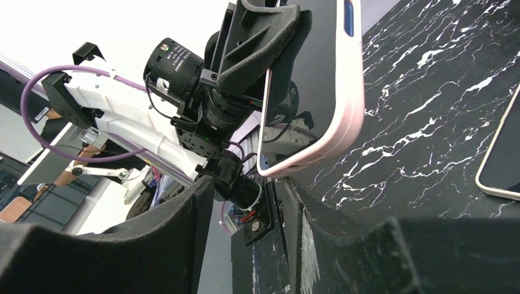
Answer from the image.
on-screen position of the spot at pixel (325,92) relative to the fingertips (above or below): above
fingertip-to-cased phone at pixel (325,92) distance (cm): 7.2
